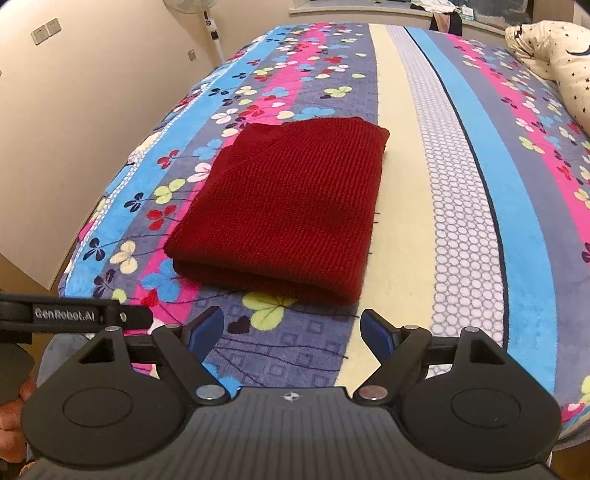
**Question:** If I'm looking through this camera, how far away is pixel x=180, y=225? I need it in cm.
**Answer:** The distance from the camera to pixel x=180, y=225 is 34 cm.

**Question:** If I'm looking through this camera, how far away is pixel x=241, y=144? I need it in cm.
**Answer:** The distance from the camera to pixel x=241, y=144 is 41 cm.

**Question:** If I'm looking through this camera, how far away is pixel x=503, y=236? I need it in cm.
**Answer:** The distance from the camera to pixel x=503, y=236 is 33 cm.

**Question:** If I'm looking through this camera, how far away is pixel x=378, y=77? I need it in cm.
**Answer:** The distance from the camera to pixel x=378, y=77 is 67 cm.

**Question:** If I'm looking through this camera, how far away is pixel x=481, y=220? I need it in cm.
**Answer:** The distance from the camera to pixel x=481, y=220 is 36 cm.

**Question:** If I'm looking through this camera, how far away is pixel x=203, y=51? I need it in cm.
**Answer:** The distance from the camera to pixel x=203, y=51 is 178 cm.

